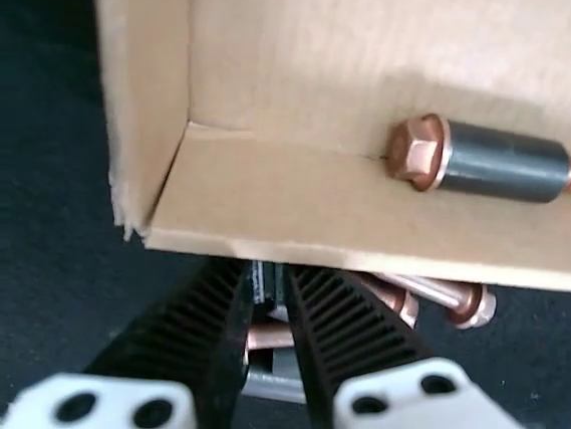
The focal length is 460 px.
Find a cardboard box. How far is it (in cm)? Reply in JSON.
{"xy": [301, 208], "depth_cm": 11.8}
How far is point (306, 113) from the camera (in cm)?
13.2
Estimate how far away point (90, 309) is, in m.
0.18
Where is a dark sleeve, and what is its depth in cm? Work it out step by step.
Pixel: (493, 163)
Edge pixels: (502, 197), (511, 133)
Size in the image = sqrt((511 - 502)^2 + (197 - 133)^2) = 65 px
True size: about 1.8 cm
Distance from the camera = focal length * true size / size in the image = 460 * 1.8 / 65 = 12.7 cm
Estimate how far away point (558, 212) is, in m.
0.14
